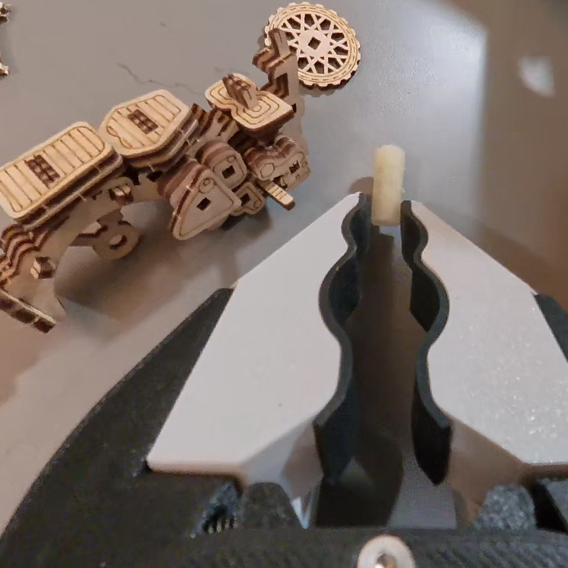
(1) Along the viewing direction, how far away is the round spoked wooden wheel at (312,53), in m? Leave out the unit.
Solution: 0.160
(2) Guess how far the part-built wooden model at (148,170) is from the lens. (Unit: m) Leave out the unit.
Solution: 0.117
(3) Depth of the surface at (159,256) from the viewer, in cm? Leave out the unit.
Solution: 14.6
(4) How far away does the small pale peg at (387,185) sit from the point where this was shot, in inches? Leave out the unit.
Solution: 5.6
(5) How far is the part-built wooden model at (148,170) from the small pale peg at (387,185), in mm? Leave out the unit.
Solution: 68
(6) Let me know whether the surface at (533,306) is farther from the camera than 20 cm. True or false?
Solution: False
